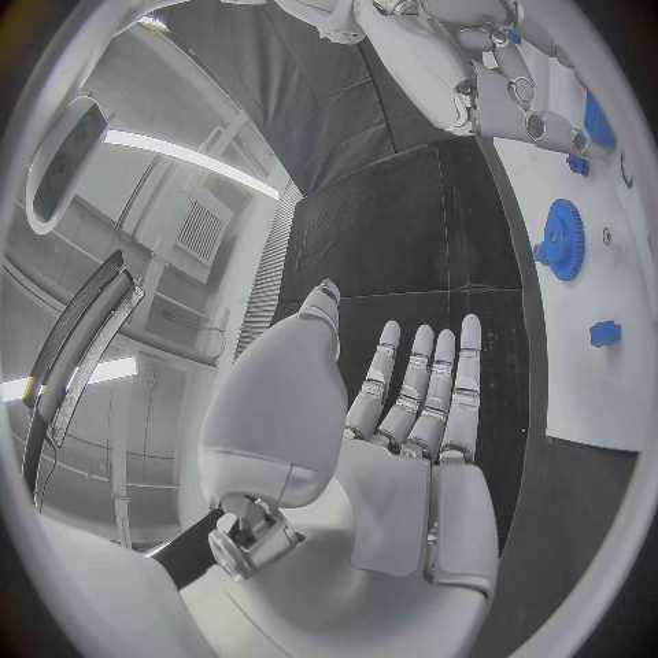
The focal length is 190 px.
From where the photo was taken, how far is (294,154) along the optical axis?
1046 millimetres

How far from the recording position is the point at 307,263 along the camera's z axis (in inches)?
43.82

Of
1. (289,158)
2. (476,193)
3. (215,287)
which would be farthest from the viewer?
(215,287)

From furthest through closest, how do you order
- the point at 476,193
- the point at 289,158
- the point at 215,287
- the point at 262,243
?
the point at 215,287, the point at 262,243, the point at 289,158, the point at 476,193

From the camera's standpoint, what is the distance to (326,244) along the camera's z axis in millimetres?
1042

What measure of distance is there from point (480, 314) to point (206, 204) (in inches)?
99.74

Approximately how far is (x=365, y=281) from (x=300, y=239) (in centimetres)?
62.0

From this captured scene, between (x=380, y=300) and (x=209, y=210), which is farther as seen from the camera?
(x=209, y=210)

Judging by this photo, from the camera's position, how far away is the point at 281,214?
5.151 feet

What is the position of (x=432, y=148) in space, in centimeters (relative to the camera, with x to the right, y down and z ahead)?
(53.5, -78.1, 72.1)

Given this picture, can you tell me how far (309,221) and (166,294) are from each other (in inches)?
73.05

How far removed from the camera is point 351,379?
2.488ft

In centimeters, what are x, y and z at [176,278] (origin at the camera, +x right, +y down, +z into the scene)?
(-185.0, -49.2, 169.6)

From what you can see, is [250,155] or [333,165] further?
[250,155]

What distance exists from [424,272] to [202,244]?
88.47 inches

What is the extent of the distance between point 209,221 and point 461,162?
238.5 centimetres

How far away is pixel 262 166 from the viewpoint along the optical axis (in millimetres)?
2066

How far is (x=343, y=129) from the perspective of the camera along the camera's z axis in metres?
0.877

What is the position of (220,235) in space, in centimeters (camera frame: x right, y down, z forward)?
(-137.0, -93.6, 189.8)

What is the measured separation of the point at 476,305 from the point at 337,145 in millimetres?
1091

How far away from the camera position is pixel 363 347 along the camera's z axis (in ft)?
2.510

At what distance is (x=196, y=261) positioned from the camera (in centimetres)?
176.0

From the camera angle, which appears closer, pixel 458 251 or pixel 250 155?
pixel 458 251
